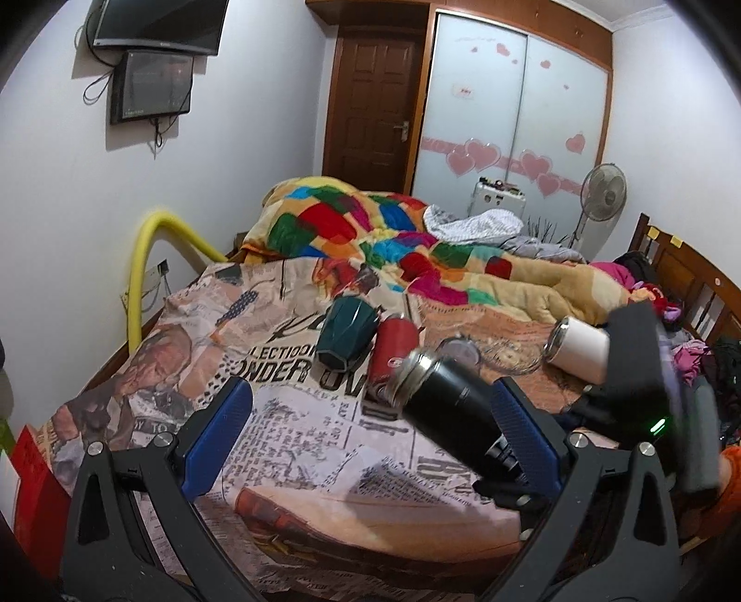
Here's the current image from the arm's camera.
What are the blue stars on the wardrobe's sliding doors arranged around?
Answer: They're pink hearts, not blue stars
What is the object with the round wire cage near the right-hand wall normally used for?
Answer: Blowing air to cool people
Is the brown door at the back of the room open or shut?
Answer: The brown door is shut.
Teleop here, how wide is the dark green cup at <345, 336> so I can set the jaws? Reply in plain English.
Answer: About 6.6 cm across.
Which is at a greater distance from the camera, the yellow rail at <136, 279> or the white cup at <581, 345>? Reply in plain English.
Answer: Probably the yellow rail.
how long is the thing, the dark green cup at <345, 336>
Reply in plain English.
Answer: It measures roughly 10.2 cm.
